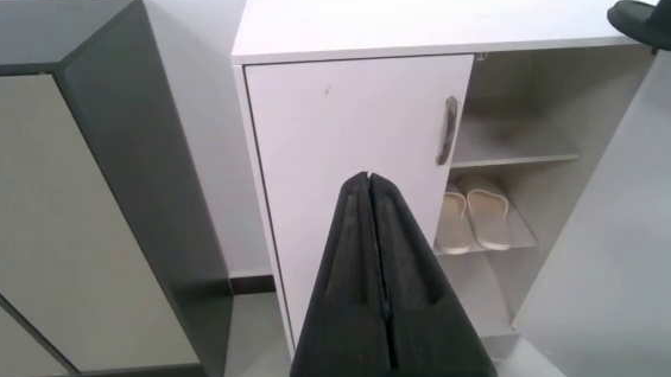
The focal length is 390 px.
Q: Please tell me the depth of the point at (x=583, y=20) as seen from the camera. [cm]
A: 45.4
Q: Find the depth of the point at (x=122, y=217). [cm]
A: 49.4
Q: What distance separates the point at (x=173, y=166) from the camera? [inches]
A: 26.5
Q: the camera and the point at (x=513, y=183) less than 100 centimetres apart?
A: Yep
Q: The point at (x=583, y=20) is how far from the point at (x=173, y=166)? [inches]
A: 24.4
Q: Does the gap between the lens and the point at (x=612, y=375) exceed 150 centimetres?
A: Nope
